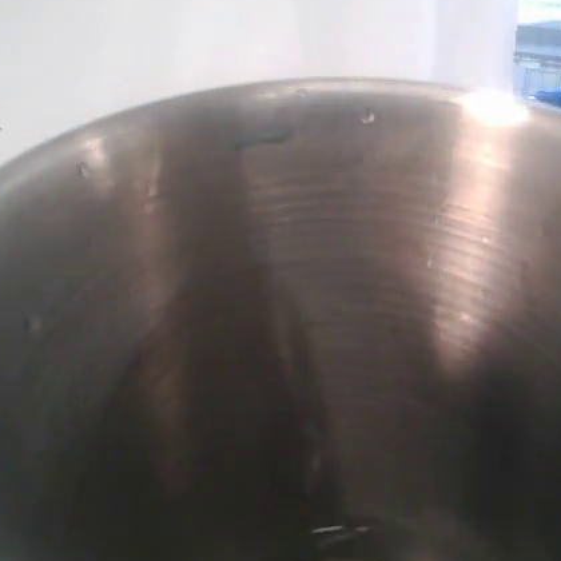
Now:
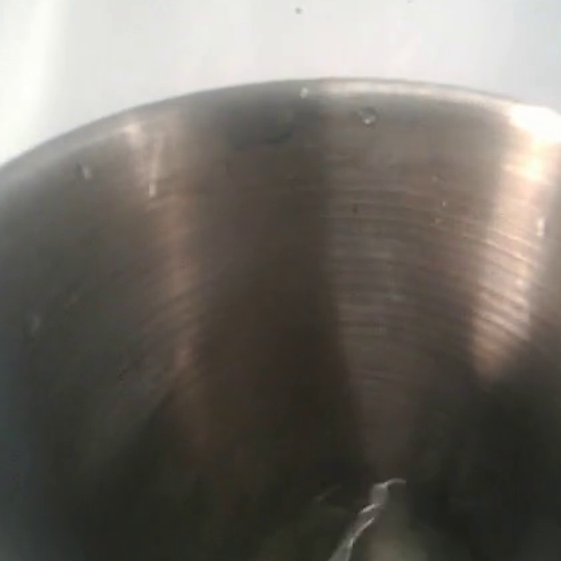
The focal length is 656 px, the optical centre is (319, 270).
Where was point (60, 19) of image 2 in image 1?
out of view
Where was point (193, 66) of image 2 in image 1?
out of view
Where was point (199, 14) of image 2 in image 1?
out of view
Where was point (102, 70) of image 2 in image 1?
out of view
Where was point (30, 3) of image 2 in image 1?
out of view
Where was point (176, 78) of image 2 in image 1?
out of view
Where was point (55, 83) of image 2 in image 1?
out of view
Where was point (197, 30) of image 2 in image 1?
out of view
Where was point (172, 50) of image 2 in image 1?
out of view
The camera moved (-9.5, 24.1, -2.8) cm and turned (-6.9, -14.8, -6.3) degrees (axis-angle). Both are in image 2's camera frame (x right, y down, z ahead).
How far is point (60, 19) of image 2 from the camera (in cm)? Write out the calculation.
Match in image 1: out of view, so can't triangulate
Estimated depth ≈ 45.2 cm
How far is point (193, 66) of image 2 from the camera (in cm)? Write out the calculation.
Match in image 1: out of view, so can't triangulate
Estimated depth ≈ 49.7 cm
